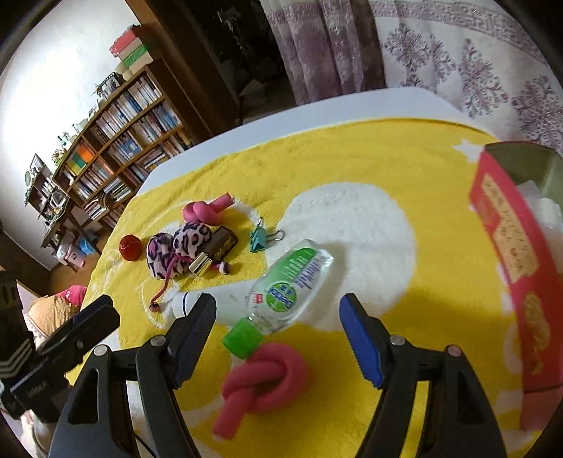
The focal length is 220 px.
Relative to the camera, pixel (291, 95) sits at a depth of 222.6 cm.
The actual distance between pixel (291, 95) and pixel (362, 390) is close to 283.5 cm.
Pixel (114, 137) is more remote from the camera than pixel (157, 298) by 92.8 cm.
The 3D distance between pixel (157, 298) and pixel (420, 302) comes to 25.2 cm.
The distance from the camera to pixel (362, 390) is 10.8 cm.
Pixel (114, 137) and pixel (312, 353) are 180.2 cm apart.
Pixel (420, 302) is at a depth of 12.6 cm.
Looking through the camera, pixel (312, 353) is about 13.7 cm away.
